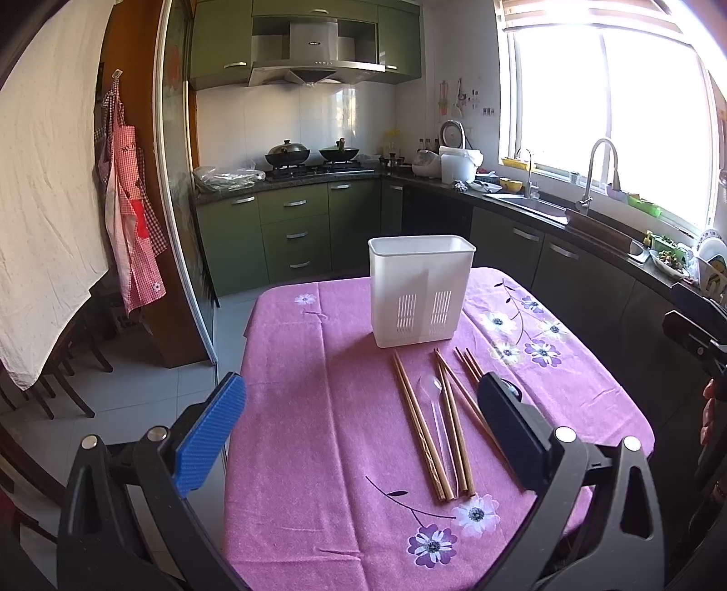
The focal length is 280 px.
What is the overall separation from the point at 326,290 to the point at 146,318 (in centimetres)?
112.3

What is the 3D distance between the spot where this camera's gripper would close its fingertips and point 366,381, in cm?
25.4

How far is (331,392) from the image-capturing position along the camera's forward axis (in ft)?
1.164

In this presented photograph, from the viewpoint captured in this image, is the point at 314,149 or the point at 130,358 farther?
the point at 314,149

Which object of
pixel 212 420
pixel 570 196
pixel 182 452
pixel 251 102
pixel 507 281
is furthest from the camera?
pixel 251 102

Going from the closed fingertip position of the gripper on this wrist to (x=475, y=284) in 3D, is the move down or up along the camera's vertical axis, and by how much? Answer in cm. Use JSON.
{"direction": "up", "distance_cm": 6.6}

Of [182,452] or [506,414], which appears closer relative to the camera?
[182,452]

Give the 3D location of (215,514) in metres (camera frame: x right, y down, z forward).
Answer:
(-0.522, 0.780, 0.675)

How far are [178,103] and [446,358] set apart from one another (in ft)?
5.934

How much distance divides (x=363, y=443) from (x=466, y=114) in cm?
209.5

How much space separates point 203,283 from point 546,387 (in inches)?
67.74

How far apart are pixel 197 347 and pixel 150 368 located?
41.1cm

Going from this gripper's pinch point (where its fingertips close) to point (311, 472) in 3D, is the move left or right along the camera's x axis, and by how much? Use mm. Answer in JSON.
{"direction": "left", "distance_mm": 52}

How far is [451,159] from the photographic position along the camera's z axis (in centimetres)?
134.7

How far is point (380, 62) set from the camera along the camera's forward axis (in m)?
1.527

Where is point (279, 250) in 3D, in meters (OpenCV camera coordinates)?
(-0.549, -0.324, 1.824)

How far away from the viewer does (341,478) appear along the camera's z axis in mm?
250

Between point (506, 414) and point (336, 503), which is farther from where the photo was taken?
point (336, 503)

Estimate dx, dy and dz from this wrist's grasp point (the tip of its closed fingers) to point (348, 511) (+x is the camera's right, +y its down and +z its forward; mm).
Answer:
(-11, 175, 85)

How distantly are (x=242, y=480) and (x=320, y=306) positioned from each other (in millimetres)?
350

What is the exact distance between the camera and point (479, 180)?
1414mm

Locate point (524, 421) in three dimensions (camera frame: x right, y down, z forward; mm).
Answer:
(53, 40, 73)

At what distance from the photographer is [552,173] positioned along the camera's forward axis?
1275 mm

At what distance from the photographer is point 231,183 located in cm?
153.1

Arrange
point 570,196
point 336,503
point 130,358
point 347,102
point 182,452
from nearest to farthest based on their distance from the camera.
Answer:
point 182,452 → point 336,503 → point 570,196 → point 130,358 → point 347,102

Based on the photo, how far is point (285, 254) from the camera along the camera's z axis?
186.0 cm

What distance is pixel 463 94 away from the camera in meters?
1.512
